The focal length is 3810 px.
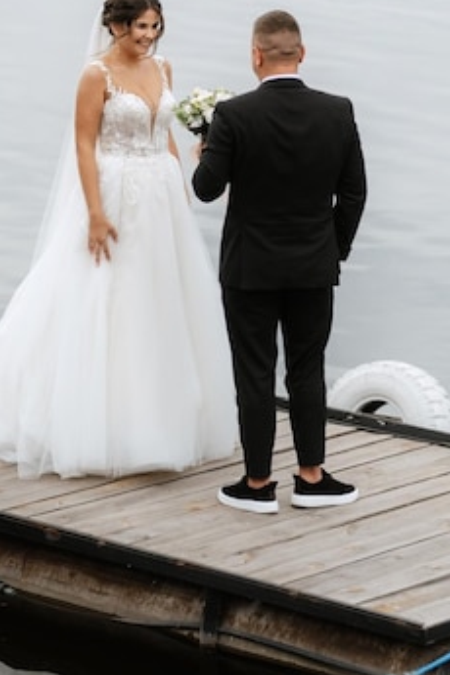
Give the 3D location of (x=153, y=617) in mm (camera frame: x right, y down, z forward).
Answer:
(-304, 1191, 16234)

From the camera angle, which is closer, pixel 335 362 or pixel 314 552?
pixel 314 552

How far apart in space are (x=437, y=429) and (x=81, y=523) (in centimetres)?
326

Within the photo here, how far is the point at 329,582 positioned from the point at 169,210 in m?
2.45

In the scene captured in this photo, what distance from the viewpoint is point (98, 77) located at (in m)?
17.0

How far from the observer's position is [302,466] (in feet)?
55.2

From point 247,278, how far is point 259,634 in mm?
1507

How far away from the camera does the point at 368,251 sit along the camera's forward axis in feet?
90.9

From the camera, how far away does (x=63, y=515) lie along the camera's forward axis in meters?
16.6

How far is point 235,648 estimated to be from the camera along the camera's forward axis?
16.0 m

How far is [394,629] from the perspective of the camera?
49.0 feet

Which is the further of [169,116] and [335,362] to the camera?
[335,362]

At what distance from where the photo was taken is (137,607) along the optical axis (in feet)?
53.5

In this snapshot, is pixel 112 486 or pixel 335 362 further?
pixel 335 362

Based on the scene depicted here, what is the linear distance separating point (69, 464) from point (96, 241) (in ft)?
3.36

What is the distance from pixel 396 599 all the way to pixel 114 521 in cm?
172

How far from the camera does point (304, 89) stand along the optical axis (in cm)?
1598

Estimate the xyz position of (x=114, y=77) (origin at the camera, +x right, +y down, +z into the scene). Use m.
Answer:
(-0.50, -1.17, 17.08)

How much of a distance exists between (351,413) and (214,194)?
319 cm

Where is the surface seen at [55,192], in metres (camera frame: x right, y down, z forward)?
(-0.79, -0.67, 17.70)

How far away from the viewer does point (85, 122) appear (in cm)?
1706
